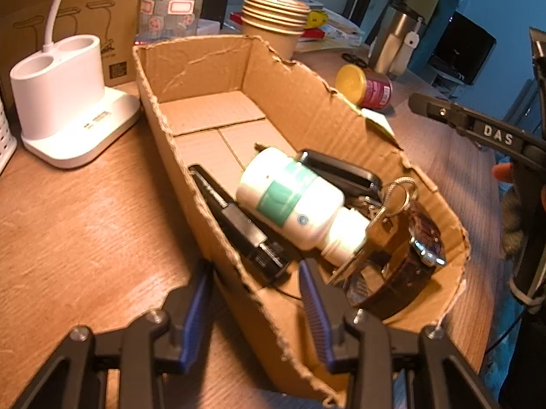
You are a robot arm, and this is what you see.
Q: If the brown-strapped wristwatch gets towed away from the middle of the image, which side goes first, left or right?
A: right
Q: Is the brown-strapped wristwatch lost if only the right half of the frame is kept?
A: no
